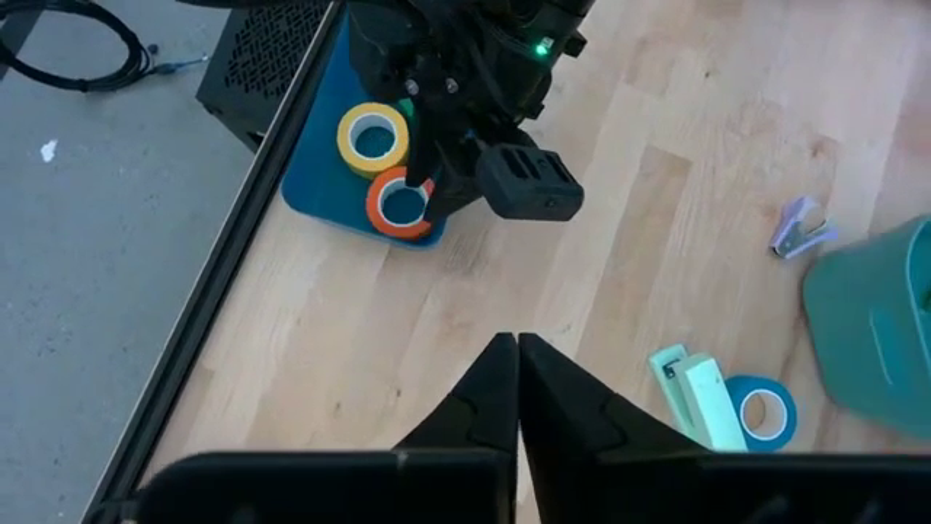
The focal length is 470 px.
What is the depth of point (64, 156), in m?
1.219
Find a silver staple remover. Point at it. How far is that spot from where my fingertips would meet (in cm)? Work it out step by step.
Where the fingertips would meet: at (513, 349), depth ≈ 11.0 cm
Silver staple remover: at (799, 230), depth ≈ 43.9 cm
Forward = object depth - fingertip depth = 43.9 - 11.0 = 32.9 cm
Right of the fingertips ≈ 30.1 cm
Down from the fingertips ≈ -5.3 cm
Distance = sqrt(forward^2 + right^2 + down^2) = sqrt(32.9^2 + 30.1^2 + (-5.3)^2) = 44.9 cm
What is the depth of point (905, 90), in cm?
47.9
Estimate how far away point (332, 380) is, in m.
0.400
